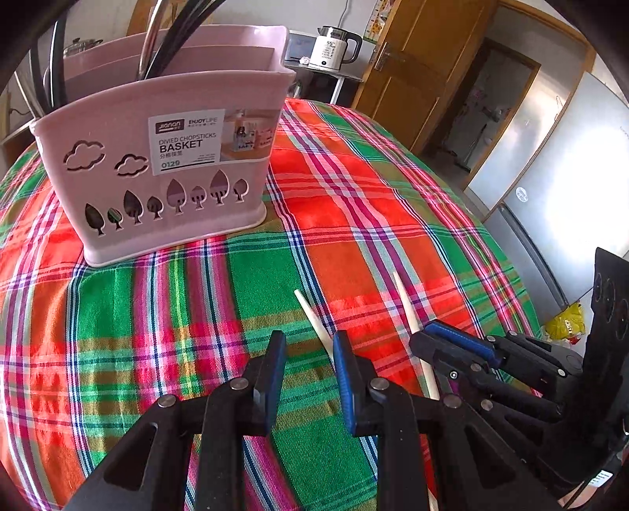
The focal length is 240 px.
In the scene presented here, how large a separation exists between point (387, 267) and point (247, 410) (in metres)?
0.146

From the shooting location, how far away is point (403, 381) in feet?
0.433

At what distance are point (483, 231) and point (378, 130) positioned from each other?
280mm

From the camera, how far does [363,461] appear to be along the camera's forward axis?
10.0 cm

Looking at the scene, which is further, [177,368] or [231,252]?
[231,252]

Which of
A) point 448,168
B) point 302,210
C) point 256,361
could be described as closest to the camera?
point 256,361

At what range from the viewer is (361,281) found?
0.545 feet

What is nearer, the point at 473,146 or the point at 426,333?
the point at 426,333

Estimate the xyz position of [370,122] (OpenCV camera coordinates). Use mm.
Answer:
(120, -314, 415)

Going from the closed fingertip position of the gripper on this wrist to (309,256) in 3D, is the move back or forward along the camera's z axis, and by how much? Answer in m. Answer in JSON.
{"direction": "forward", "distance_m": 0.036}

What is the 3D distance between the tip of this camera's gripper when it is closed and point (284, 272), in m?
0.046

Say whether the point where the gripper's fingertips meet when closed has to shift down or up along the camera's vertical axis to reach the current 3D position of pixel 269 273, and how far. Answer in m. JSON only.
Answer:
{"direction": "up", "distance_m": 0.036}

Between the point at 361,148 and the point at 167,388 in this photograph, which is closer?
the point at 167,388

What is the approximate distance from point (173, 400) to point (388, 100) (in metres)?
1.496

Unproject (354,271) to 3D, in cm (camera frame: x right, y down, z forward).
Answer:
(3.0, -0.3, 16.9)

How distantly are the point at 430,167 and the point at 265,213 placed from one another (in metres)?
2.835

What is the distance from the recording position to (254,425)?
0.209 ft

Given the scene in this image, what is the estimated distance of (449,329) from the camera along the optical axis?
0.454 ft

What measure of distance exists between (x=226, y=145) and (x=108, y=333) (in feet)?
0.409

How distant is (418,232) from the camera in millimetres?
216

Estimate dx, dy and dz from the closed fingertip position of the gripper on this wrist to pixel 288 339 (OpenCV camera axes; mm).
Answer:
(-13, 1, 0)

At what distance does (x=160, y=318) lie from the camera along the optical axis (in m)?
0.114

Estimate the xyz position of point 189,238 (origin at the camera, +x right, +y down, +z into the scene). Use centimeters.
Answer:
(-8.2, -2.5, 14.6)

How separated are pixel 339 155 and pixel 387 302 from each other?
19.8 cm

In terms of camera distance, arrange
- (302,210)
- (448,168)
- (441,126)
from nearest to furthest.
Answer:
1. (302,210)
2. (441,126)
3. (448,168)

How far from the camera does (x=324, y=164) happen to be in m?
0.248

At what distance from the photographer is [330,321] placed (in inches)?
5.62
